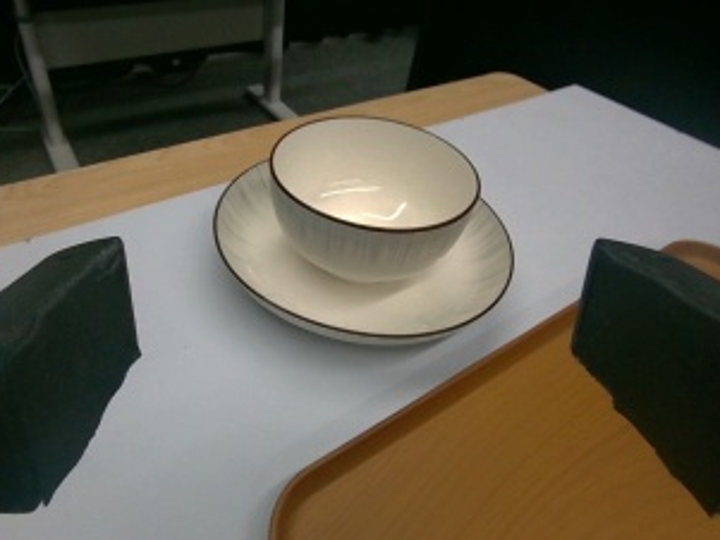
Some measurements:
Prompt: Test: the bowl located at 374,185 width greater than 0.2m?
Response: No

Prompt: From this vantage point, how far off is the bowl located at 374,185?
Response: Around 346mm

